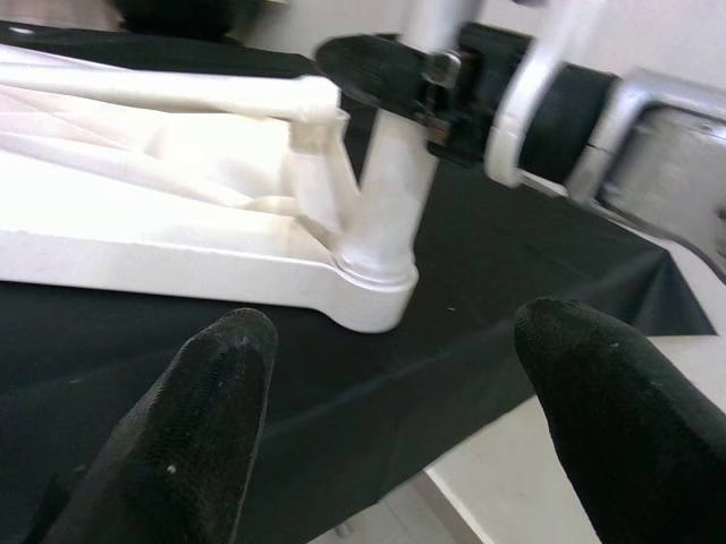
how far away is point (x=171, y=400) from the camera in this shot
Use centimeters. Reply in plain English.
Point (x=171, y=400) sits 6.6cm from the camera.
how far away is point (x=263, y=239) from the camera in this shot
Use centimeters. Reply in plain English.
Point (x=263, y=239) sits 28.9cm from the camera.
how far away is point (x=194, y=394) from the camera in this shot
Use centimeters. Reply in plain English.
Point (x=194, y=394) sits 6.8cm from the camera.
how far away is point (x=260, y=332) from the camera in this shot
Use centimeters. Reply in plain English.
Point (x=260, y=332) sits 9.1cm from the camera.
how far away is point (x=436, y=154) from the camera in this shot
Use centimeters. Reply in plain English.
Point (x=436, y=154) sits 22.2cm from the camera.
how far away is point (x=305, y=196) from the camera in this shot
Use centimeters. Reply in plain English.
Point (x=305, y=196) sits 33.4cm from the camera.
